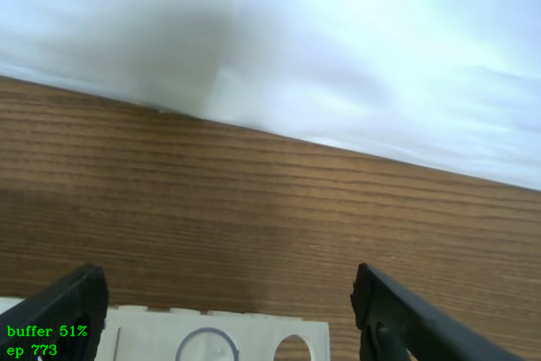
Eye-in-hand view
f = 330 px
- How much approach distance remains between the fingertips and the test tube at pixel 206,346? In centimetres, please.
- about 0.5 centimeters
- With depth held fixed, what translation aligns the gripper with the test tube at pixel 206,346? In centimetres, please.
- left: 0.9 centimeters; down: 3.7 centimeters
